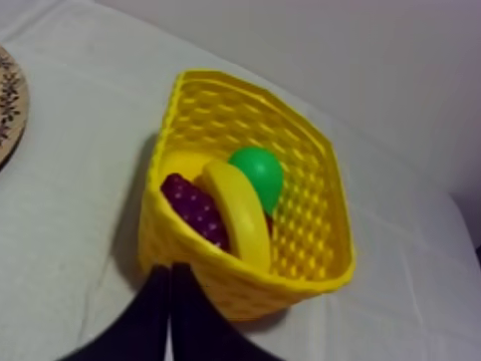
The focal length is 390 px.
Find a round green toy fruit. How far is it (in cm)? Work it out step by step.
Pixel: (257, 173)
Endpoints: (244, 147), (279, 197)
Span in pixels = √((279 − 244)² + (197 − 147)²) = 61 px
Physical span ≈ 6.4 cm
Depth = focal length × physical span ÷ span in pixels = 390 × 6.4 ÷ 61 = 40.9 cm
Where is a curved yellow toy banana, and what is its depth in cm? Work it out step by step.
Pixel: (239, 214)
Endpoints: (225, 224), (261, 208)
Span in pixels = √((261 − 225)² + (224 − 208)²) = 39 px
Physical span ≈ 3.5 cm
Depth = focal length × physical span ÷ span in pixels = 390 × 3.5 ÷ 39 = 35.0 cm
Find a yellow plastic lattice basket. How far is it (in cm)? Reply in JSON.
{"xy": [293, 285], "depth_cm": 24.4}
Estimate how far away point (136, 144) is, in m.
0.419
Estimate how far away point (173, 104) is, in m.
0.300
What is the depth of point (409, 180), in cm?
67.4
